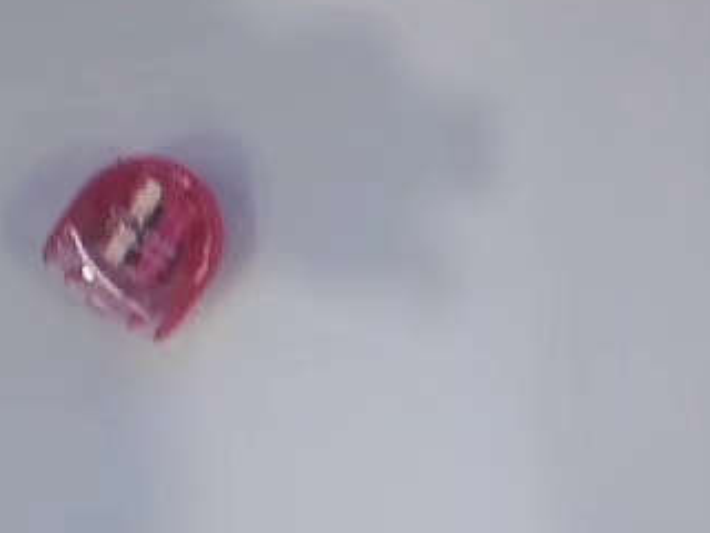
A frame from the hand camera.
Range to the pink sharpener? Answer in cm. No need to be exact. Tell me briefly.
Answer: Close to 26 centimeters.
teleop here, will the pink sharpener fit between the pads at 6 centimeters open? (yes/no)
Answer: Yes.
